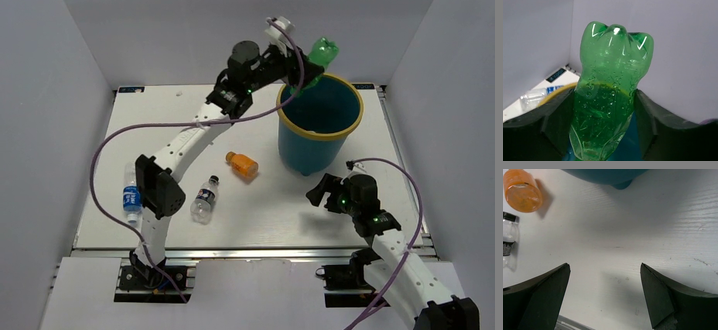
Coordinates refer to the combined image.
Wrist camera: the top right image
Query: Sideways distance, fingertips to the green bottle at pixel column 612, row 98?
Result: 0.007 metres to the right.
